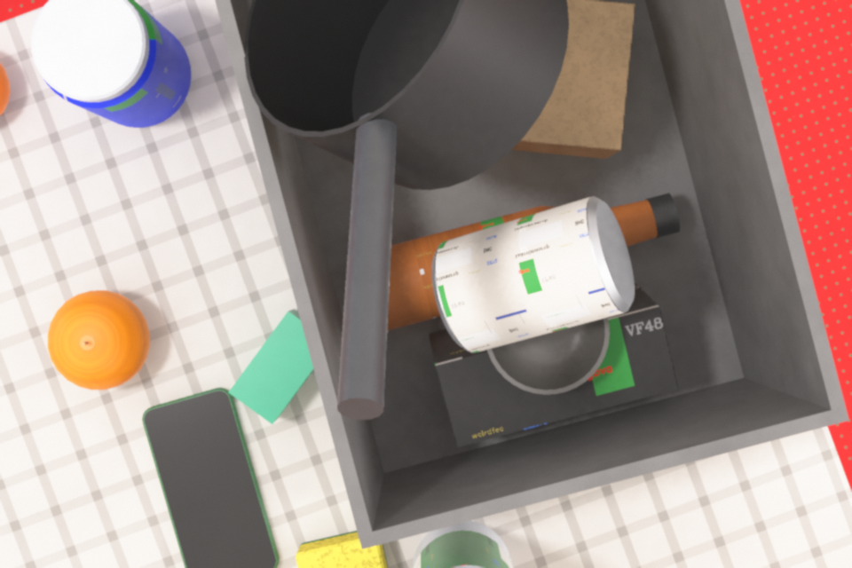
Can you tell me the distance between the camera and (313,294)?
2.672 feet

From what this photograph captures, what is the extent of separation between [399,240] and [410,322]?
0.073 meters

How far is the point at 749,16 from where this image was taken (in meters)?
1.775

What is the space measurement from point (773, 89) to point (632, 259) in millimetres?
873

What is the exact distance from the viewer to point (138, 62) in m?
0.846

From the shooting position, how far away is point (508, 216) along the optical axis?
3.148ft

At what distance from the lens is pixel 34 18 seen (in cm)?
99.9

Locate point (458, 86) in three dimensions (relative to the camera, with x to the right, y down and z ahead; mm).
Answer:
(17, -105, 701)

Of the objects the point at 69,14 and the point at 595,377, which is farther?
the point at 595,377

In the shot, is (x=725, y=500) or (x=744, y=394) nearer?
(x=744, y=394)

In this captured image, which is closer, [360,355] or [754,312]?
[360,355]

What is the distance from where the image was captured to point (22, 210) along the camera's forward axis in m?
1.002

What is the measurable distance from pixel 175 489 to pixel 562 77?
0.421 meters

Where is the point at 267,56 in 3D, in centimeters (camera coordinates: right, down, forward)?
(-9.5, -13.7, 79.2)

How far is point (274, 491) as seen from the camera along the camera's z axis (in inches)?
39.58

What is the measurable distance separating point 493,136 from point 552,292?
0.107 m

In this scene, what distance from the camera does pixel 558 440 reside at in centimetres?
93.6
